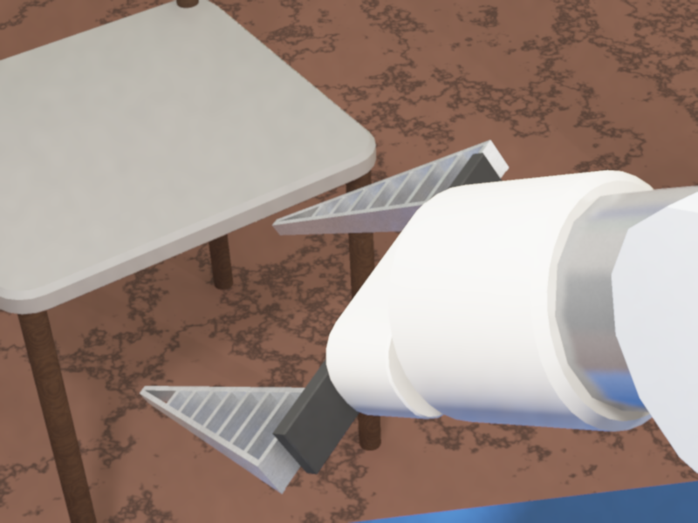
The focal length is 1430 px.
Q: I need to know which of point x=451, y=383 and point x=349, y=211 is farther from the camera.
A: From the camera's viewpoint, the farther of point x=451, y=383 and point x=349, y=211 is point x=349, y=211.
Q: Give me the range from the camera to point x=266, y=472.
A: The camera is separated from point x=266, y=472 by 43.7 cm.
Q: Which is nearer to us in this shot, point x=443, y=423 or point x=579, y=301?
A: For point x=443, y=423 versus point x=579, y=301, closer to the camera is point x=579, y=301.
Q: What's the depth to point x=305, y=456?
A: Measured from the camera, point x=305, y=456 is 44.0 cm away.
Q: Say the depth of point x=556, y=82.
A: Point x=556, y=82 sits 242.7 cm from the camera.
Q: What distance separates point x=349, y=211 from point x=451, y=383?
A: The vector from point x=349, y=211 to point x=451, y=383 has a length of 13.7 cm.
